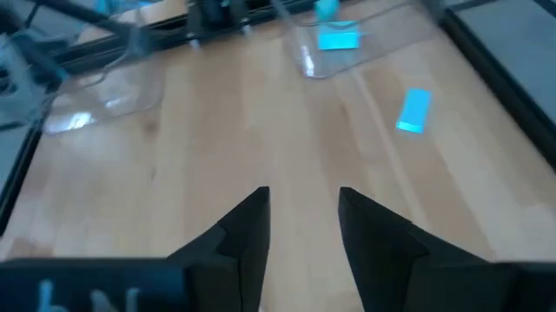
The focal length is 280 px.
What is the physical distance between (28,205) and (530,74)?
0.756 metres

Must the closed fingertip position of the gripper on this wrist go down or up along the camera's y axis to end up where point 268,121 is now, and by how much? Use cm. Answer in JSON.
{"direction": "up", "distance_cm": 7.0}

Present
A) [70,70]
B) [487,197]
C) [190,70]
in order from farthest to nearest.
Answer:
[70,70] → [190,70] → [487,197]

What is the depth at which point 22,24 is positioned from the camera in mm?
514

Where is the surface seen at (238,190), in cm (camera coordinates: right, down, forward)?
(-5.2, 4.6, 37.5)

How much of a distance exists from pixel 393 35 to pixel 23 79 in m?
0.677

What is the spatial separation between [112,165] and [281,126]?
27.1cm

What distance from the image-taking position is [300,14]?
0.544 meters

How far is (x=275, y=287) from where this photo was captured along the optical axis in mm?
306

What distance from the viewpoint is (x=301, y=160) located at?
0.380 metres

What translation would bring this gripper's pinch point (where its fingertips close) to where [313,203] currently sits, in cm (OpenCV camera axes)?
(3.3, 4.0, 23.7)

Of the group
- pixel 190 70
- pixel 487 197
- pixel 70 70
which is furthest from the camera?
pixel 70 70

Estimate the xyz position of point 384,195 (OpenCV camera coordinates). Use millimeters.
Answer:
(127, 47, 334)

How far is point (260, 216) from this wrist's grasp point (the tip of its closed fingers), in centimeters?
3.3

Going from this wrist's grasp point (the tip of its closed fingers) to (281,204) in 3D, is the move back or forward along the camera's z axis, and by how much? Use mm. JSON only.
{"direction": "forward", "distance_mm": 244}

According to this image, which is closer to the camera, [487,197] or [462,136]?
[487,197]

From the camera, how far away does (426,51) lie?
1.436ft

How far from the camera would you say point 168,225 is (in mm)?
367

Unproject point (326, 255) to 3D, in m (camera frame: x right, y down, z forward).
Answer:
(0.054, 0.111, 0.313)

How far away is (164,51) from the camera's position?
1.856 ft

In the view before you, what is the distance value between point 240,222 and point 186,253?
0.018 meters

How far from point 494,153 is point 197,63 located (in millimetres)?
484

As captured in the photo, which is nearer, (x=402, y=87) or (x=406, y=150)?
(x=406, y=150)

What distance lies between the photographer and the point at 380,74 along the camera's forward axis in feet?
1.414

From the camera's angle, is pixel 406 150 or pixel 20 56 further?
pixel 20 56

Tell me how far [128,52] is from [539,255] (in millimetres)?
701

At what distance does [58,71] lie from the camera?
562 mm
